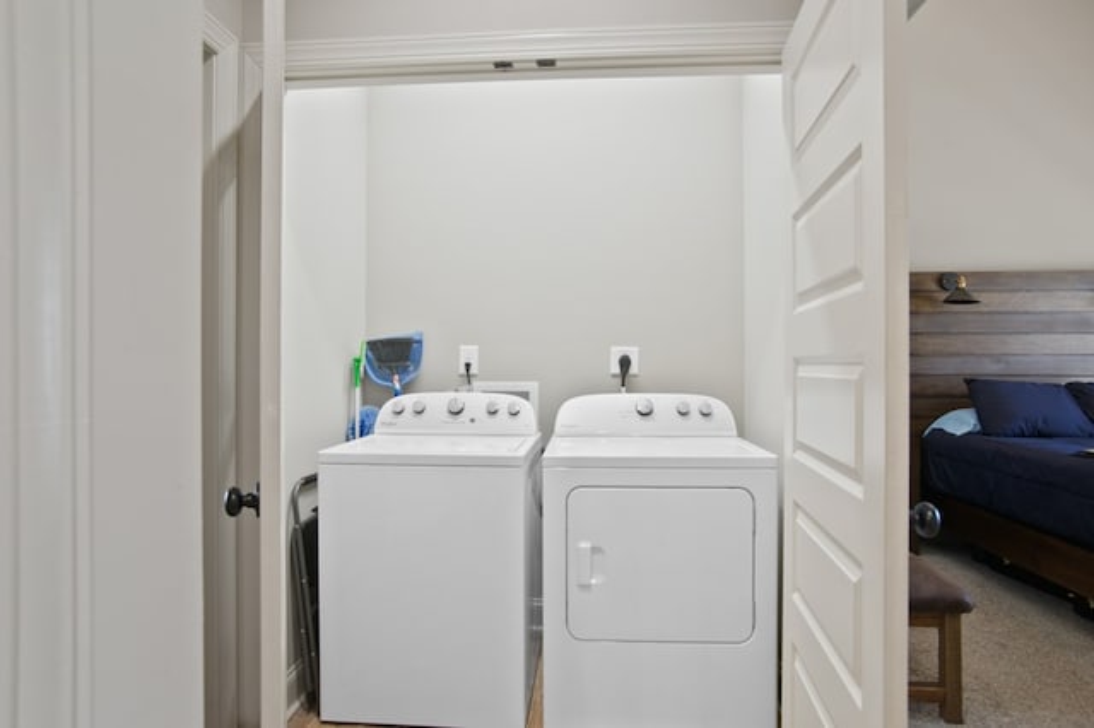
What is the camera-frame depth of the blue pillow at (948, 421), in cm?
340.4
